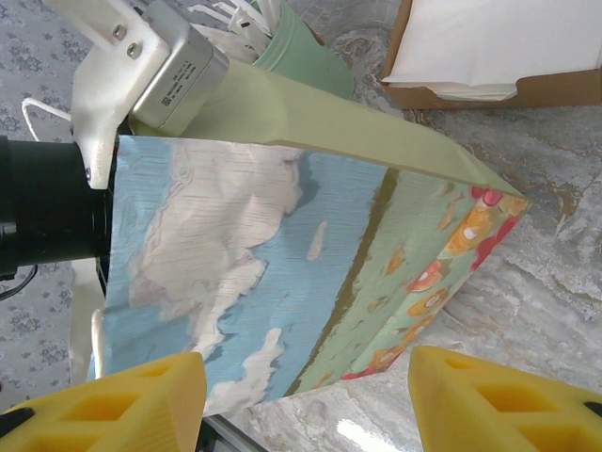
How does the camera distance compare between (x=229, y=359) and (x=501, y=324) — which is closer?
(x=229, y=359)

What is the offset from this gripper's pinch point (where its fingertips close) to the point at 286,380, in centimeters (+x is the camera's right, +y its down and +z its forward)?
(-1.2, 7.5, 16.9)

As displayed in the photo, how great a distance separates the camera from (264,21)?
0.40m

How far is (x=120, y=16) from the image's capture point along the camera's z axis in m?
0.14

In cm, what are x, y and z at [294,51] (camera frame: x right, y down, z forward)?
(-0.9, -20.9, 43.6)

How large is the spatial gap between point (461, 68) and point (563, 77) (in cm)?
9.8

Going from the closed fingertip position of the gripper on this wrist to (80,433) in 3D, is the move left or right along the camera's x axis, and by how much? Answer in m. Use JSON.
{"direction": "left", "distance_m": 0.037}

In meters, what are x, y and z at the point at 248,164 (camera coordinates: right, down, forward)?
(-0.021, -0.025, 0.146)

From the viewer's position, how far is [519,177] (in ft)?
1.19

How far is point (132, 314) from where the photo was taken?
0.15 metres

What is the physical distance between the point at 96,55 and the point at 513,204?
25.8cm

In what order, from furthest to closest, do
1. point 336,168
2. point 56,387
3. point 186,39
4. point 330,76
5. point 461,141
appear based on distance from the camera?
point 56,387
point 330,76
point 461,141
point 336,168
point 186,39

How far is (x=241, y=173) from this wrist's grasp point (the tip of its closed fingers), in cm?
8.2

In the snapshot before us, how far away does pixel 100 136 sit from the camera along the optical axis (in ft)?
0.48

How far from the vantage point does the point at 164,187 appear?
0.443 ft

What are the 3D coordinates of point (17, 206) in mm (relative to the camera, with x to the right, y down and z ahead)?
(-112, -8, 143)

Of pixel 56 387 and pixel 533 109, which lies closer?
pixel 533 109

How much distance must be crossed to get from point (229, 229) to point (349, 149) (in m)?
0.06

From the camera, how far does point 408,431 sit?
368 millimetres

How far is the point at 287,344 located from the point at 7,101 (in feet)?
2.32

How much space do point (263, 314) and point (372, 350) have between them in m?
0.16

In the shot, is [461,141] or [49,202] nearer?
[49,202]

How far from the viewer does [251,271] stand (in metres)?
0.17

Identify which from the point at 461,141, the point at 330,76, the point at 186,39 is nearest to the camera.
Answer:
the point at 186,39

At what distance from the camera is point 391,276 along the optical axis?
23.8 cm

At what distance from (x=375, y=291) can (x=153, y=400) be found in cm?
18.9

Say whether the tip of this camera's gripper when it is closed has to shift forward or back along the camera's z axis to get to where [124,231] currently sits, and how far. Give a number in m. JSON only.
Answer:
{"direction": "forward", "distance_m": 0.040}
